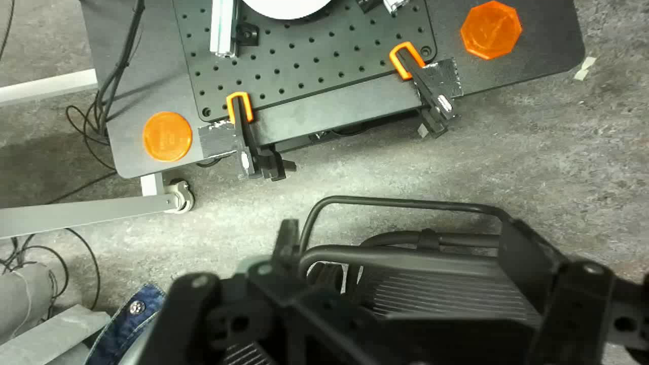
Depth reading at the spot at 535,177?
Around 44.7 in.
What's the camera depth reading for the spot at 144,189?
Around 44.7 in.
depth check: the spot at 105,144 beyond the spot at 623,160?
Yes.
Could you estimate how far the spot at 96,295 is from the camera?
Around 54.4 in.
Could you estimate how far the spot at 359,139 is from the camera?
Around 48.0 in.
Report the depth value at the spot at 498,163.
Around 45.3 in.
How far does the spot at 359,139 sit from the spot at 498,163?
Around 17.1 in.
